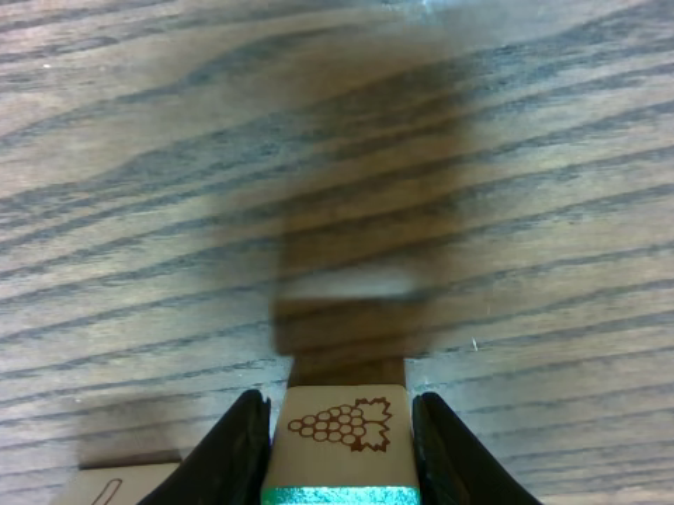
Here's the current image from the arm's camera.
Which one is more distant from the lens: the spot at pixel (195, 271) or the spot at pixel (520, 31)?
spot at pixel (195, 271)
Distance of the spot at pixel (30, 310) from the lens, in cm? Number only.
11.0
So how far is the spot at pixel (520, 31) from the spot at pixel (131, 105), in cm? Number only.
7.6
